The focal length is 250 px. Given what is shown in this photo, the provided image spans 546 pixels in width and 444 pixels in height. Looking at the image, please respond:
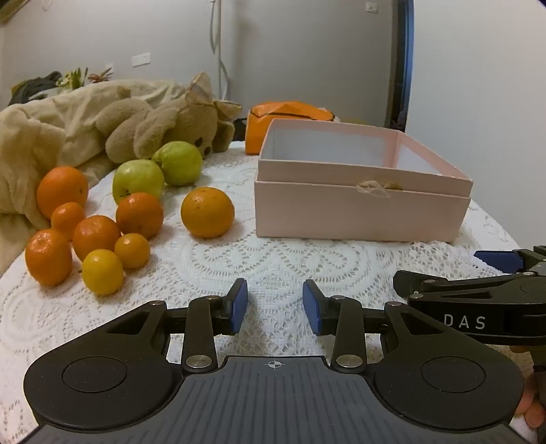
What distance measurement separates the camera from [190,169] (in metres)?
0.290

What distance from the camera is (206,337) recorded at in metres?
0.072

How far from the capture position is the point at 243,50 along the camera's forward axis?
1.526 metres

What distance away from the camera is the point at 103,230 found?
17.1 cm

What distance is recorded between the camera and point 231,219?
8.50 inches

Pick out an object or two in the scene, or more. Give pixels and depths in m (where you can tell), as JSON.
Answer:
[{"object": "orange bag", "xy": [286, 114]}, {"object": "beige teddy bear", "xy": [160, 126], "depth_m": 0.303}, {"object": "small yellow citrus", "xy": [102, 271], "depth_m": 0.143}]

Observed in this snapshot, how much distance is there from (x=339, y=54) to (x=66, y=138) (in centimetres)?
186.2

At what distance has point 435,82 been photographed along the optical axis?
0.617m

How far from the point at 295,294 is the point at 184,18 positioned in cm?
209.9

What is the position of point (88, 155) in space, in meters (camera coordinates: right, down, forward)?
(-0.314, -0.118, 0.336)

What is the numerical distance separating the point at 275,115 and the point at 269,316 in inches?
12.75

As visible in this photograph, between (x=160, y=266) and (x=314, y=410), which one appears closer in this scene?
(x=314, y=410)

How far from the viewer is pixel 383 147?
352 mm

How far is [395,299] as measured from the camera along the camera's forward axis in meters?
0.156

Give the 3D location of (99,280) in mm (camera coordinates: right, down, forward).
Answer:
(-119, 38, 141)

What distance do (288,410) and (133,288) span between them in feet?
0.512

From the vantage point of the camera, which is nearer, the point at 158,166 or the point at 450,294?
the point at 450,294
